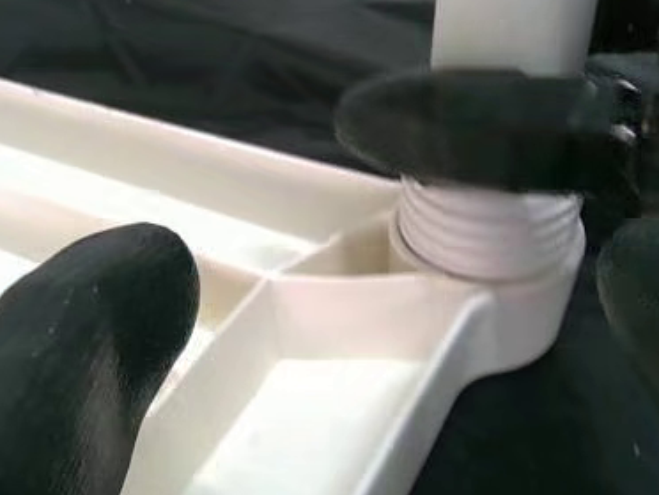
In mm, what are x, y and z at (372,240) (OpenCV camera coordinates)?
(13, -2, 216)

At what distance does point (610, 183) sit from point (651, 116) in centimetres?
1.7

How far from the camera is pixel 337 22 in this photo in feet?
1.192

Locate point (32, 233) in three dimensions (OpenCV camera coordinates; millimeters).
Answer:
(-95, -5, 232)

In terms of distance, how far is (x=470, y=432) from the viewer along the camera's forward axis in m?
0.183

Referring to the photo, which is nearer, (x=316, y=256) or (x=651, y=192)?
(x=651, y=192)

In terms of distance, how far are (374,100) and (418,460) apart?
86 mm

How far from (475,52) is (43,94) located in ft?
0.553

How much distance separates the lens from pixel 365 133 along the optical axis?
0.176m

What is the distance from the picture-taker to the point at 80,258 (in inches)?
3.24

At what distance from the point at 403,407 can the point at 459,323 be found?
0.025 m

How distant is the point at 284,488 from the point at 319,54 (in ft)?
0.742

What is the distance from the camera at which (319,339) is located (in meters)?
0.190

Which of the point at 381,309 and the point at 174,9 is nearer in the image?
the point at 381,309

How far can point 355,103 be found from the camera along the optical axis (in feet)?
0.577

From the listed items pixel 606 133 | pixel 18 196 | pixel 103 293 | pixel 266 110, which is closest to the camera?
pixel 103 293

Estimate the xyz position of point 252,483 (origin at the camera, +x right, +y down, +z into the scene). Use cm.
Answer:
(-1.7, 5.3, 16.4)

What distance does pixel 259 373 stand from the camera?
18.5cm

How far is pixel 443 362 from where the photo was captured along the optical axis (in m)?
0.171

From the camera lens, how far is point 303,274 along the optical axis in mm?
196

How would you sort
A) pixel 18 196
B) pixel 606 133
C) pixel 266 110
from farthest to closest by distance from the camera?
pixel 266 110 > pixel 18 196 > pixel 606 133

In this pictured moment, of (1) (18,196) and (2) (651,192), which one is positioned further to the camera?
(1) (18,196)

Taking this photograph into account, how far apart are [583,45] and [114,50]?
23.8 cm
